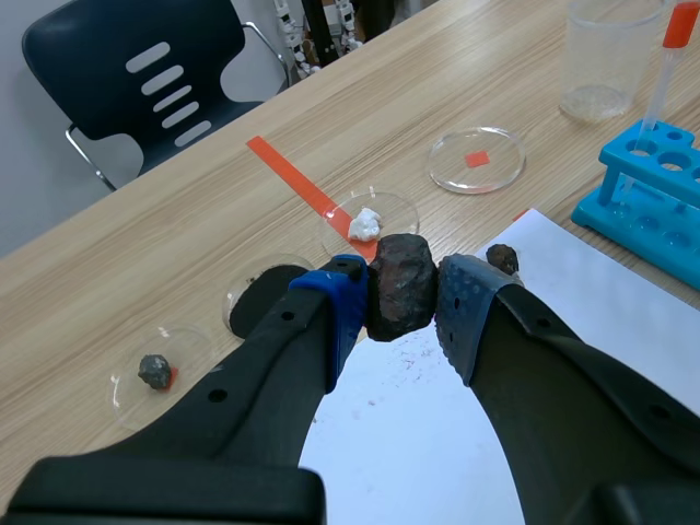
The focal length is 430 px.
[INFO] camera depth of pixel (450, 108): 48.1 centimeters.
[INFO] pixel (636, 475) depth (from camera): 6.6 centimeters.
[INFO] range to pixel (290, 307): 10.7 centimeters.
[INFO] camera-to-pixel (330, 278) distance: 11.9 centimeters.
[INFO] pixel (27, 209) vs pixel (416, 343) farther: Pixel (27, 209).
